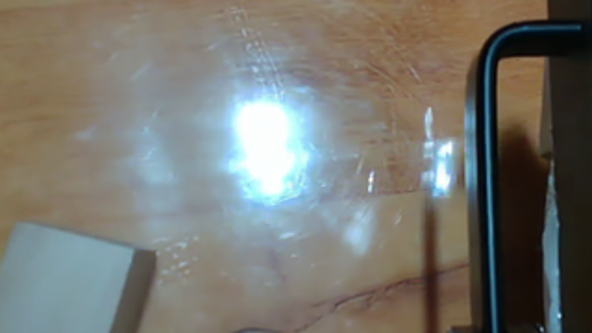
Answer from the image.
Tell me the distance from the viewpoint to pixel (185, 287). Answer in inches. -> 14.6in
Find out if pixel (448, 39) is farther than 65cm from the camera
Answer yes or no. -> no
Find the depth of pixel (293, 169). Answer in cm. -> 37.6cm
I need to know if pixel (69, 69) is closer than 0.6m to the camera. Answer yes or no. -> yes
